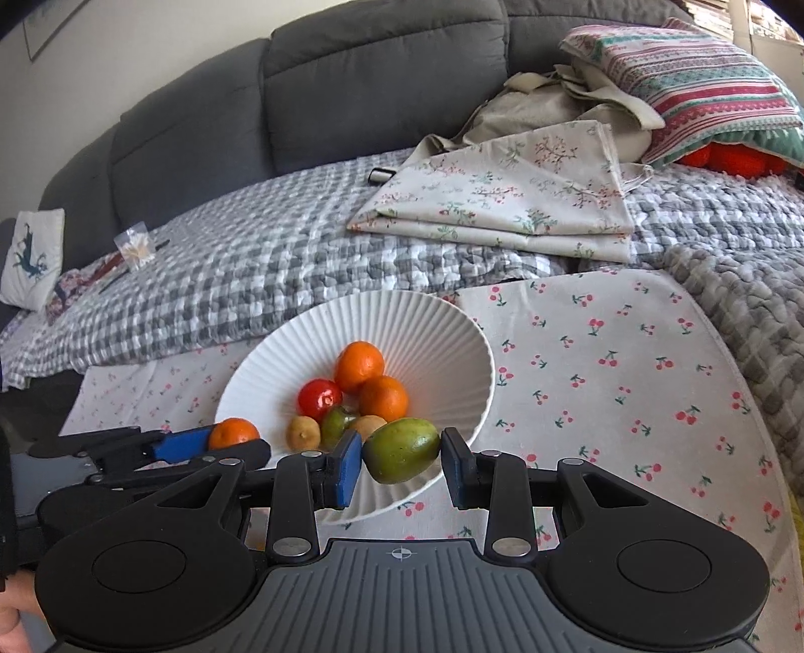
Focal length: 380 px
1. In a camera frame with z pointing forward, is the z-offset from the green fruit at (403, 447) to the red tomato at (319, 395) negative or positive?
positive
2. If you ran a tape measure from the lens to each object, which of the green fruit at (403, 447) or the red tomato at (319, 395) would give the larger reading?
the red tomato
